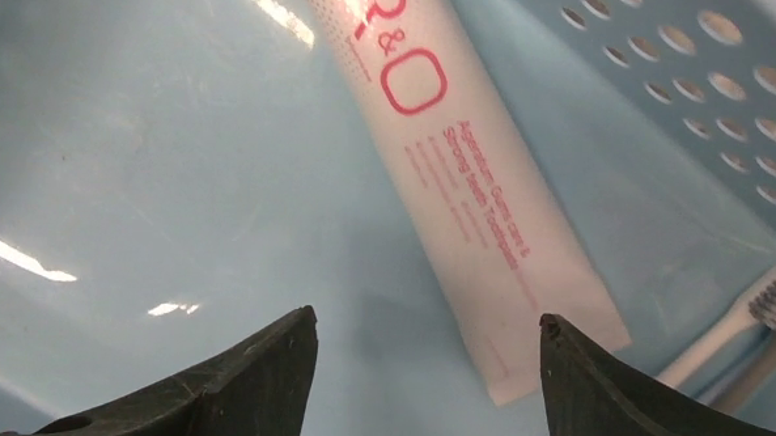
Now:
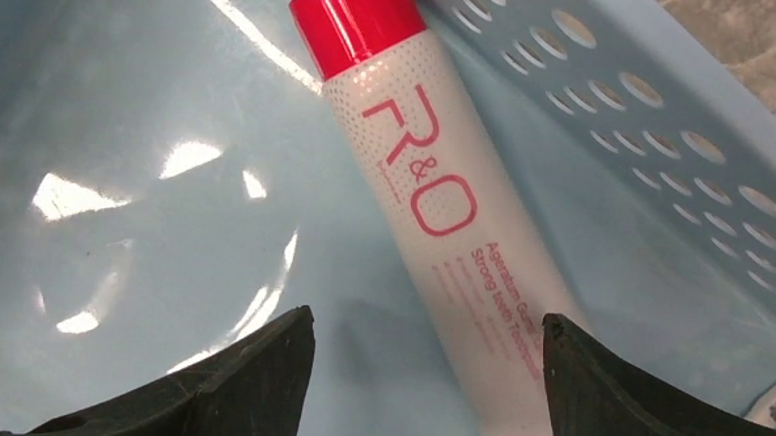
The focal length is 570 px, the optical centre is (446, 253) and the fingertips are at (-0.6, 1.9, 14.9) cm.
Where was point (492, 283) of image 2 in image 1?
[465, 165]
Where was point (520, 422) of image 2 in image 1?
[500, 317]
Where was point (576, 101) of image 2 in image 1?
out of view
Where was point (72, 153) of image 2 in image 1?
[43, 53]
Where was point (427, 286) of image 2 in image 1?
[401, 171]
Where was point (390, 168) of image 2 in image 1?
[359, 42]
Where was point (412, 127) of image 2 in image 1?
out of view
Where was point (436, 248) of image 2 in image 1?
[407, 127]
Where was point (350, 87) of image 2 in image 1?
out of view
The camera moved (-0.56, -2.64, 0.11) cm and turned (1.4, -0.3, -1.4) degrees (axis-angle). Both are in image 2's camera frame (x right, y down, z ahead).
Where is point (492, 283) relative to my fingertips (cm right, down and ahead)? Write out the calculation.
Match in image 1: (465, 165)
Lens distortion: small
With the camera's turn undone = (465, 165) rotated by (-1.4, 0.3, 1.4) degrees = (470, 180)
Parallax in y = 180 - 283 = -103 px
Pixels from centre = 180 - 253 = -73 px
Depth = (focal length * move down - pixels from centre * move ahead) / parallax = (570 * (-2.64) - (-73) * 0.11) / (-103) = (-1504.8 - (-8.03)) / (-103) = -1496.77 / (-103) = 14.5 cm
Right of the camera = (x - centre x) * depth / focal length = (492 - 446) * 14.5 / 570 = 1.2 cm
Down from the camera = (y - centre y) * depth / focal length = (283 - 253) * 14.5 / 570 = 0.8 cm
From the fingertips = (right, down, depth) - fingertips = (1.2, 0.8, 14.5) - (-0.6, 1.9, 14.9) = (1.8, -1.1, -0.4) cm
Between the fingers? maybe
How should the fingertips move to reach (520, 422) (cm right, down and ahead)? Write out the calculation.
Match in image 1: (500, 317)
Lens distortion: small
With the camera's turn undone = (500, 317) rotated by (-1.4, 0.3, 1.4) degrees = (501, 333)
Parallax in y = 333 - 422 = -89 px
Pixels from centre = 333 - 253 = 80 px
Depth = (focal length * move down - pixels from centre * move ahead) / parallax = (570 * (-2.64) - 80 * 0.11) / (-89) = (-1504.8 - 8.8) / (-89) = -1513.6 / (-89) = 17.0 cm
Right of the camera = (x - centre x) * depth / focal length = (520 - 446) * 17.0 / 570 = 2.2 cm
Down from the camera = (y - centre y) * depth / focal length = (422 - 253) * 17.0 / 570 = 5.0 cm
From the fingertips = (right, down, depth) - fingertips = (2.2, 5.0, 17.0) - (-0.6, 1.9, 14.9) = (2.8, 3.1, 2.1) cm
Between the fingers? no
